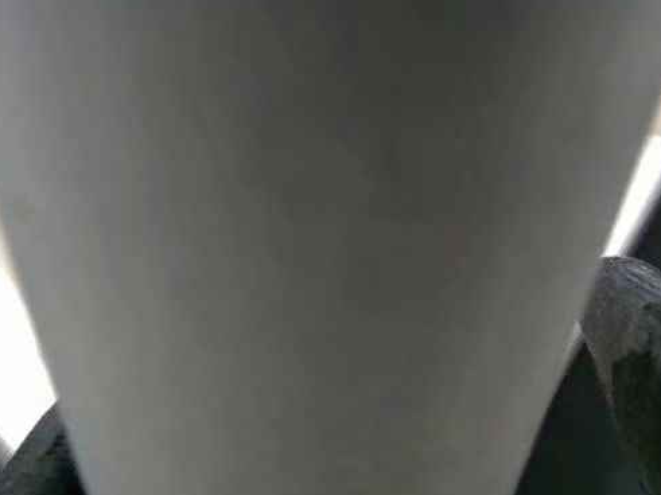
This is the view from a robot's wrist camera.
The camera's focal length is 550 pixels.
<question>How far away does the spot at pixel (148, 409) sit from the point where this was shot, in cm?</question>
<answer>6.0 cm</answer>
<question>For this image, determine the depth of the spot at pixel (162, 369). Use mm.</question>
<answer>57 mm</answer>
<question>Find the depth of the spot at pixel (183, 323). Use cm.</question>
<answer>5.4 cm</answer>
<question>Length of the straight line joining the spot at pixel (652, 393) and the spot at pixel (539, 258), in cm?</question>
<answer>2.9 cm</answer>
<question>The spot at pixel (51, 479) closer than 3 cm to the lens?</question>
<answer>No</answer>
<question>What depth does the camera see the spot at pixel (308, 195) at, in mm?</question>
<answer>49 mm</answer>
